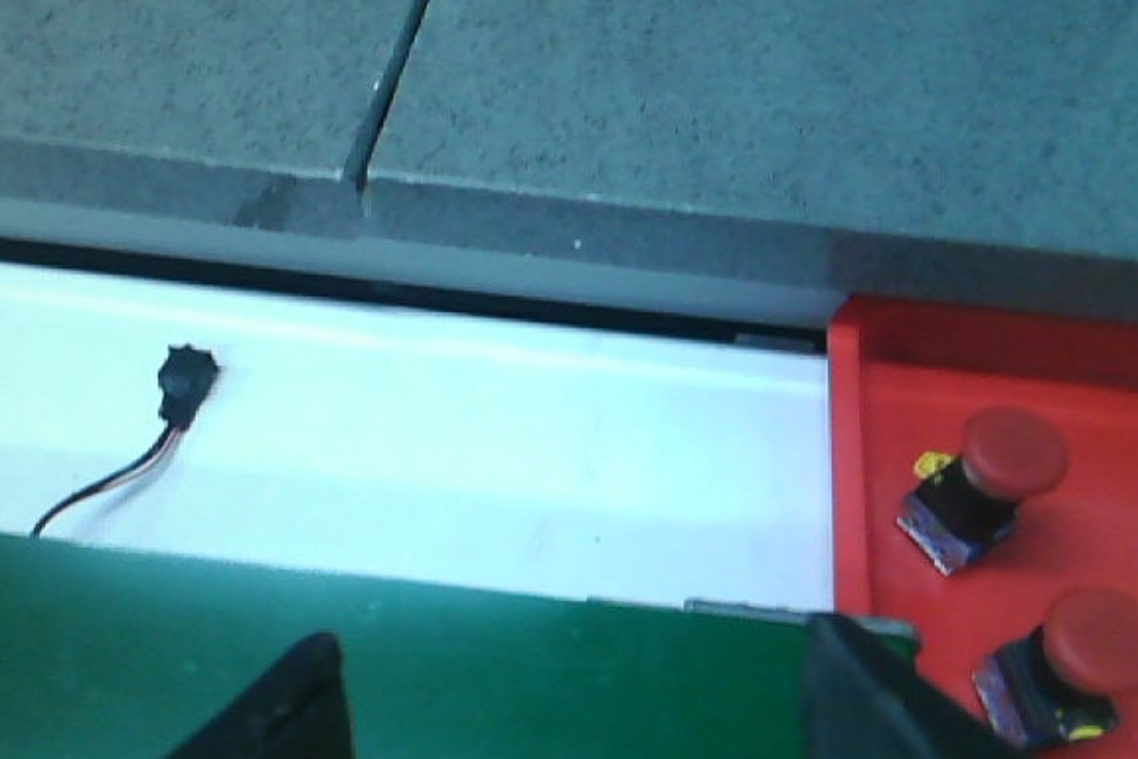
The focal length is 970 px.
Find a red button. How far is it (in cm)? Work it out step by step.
Location: (1105, 643)
Edge pixels: (1105, 588), (1105, 694)
Apparent size = 694 - 588 = 106 px
Physical size ~ 3.5 cm
Distance = focal length * physical size / apparent size = 970 * 3.5 / 106 = 32.0 cm
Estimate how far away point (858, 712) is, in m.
0.094
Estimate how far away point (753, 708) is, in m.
0.309
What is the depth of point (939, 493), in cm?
38.7
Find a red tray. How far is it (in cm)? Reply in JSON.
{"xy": [915, 366], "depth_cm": 46.7}
